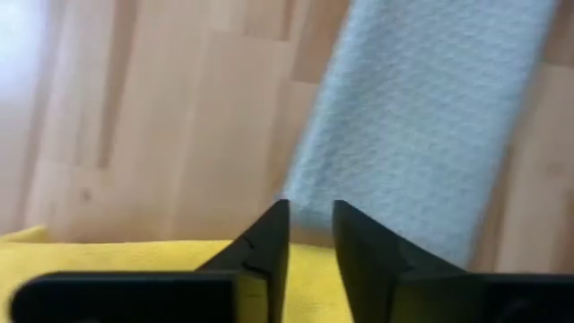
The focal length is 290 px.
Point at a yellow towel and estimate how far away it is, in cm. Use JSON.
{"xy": [32, 257], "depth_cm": 13.1}
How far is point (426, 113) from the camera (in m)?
0.148
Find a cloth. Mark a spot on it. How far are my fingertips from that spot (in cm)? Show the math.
Where the fingertips would meet: at (316, 214), depth ≈ 11.0 cm
Cloth: at (401, 149), depth ≈ 14.9 cm
Forward = object depth - fingertip depth = 14.9 - 11.0 = 3.9 cm
Right of the fingertips ≈ 4.7 cm
Down from the fingertips ≈ -2.7 cm
Total distance = √(forward² + right² + down²) = √(3.9² + 4.7² + (-2.7)²) = 6.7 cm
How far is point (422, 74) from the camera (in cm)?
14.8
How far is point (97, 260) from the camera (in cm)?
11.0
